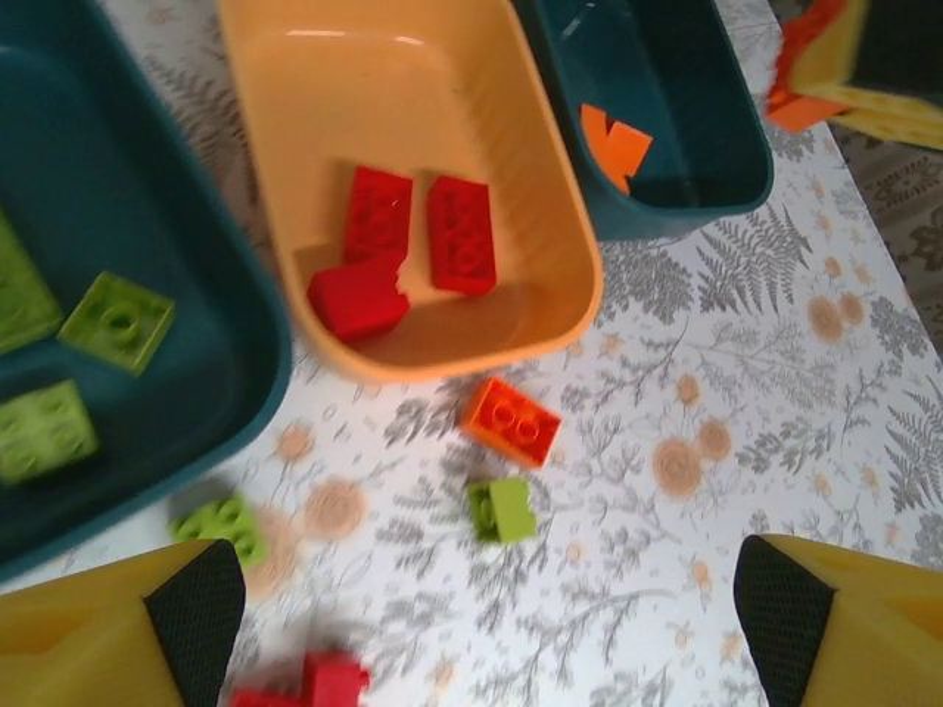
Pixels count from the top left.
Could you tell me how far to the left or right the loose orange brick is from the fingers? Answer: right: 1.6 cm
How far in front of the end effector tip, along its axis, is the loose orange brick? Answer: 19.5 cm
